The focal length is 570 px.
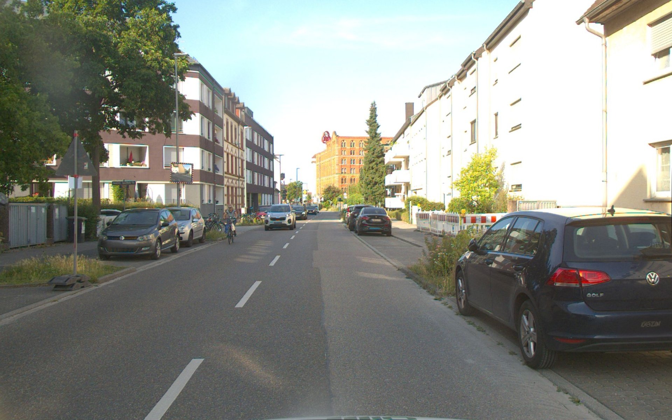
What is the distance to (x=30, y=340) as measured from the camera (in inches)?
262

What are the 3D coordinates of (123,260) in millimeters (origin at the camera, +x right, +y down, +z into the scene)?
(-6352, 1495, 16418)

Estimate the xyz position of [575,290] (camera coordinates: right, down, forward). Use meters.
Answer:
(2.04, 0.70, 4.91)

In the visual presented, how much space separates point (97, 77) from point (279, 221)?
13590mm

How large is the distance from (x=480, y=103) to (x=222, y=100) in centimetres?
3565

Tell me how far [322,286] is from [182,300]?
2715 mm

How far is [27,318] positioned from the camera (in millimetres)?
7956

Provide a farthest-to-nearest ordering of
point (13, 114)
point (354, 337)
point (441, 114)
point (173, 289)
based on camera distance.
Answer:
point (441, 114), point (13, 114), point (173, 289), point (354, 337)

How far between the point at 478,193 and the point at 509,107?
4397 mm

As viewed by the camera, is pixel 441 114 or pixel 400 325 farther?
pixel 441 114

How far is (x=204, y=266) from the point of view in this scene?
48.1 feet

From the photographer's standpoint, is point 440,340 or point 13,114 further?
point 13,114

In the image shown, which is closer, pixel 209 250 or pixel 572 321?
pixel 572 321

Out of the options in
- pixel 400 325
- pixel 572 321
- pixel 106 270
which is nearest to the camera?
pixel 572 321

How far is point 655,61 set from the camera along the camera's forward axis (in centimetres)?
1368

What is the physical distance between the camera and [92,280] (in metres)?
11.5

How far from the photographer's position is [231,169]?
65.4m

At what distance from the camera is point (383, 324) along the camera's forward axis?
7.34 m

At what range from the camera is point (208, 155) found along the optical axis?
172ft

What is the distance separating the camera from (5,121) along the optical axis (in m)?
19.8

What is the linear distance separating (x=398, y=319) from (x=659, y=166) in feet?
30.9

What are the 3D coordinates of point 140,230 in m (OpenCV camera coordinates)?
(-5.77, 0.66, 16.23)

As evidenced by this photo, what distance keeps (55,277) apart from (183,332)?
21.4ft
